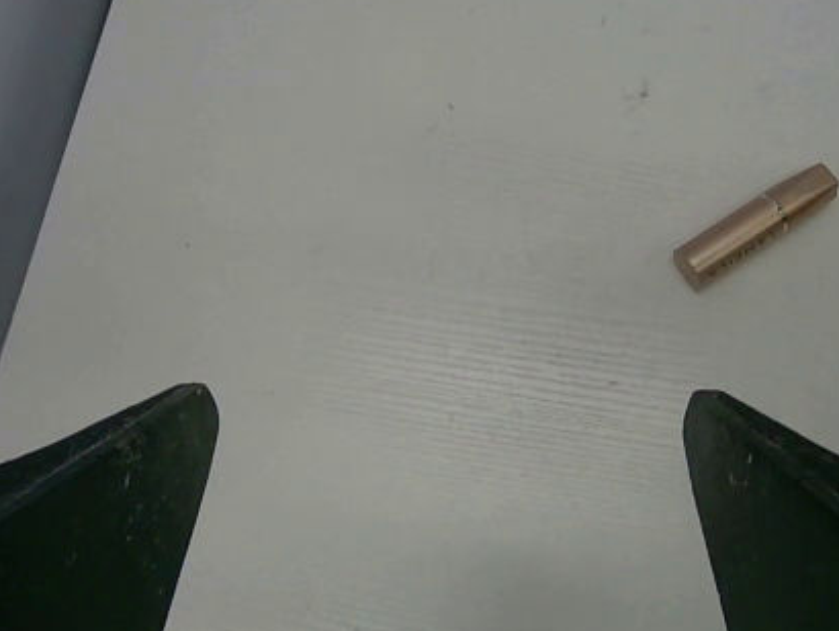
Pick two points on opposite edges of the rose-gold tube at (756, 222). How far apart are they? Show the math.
Actual size ≈ 8.2 cm
Opposite edges: (681, 273), (831, 173)
Size in the image = sqrt((831 - 681)^2 + (273 - 173)^2) = 180 px
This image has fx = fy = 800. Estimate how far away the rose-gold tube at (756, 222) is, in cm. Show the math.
Depth = focal length * actual size / size in the image = 800 * 8.2 / 180 = 36.4 cm
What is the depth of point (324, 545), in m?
0.357
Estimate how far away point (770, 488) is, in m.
0.108
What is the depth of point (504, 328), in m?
0.373
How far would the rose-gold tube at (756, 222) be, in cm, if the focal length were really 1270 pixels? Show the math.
Depth = focal length * actual size / size in the image = 1270 * 8.2 / 180 = 57.9 cm
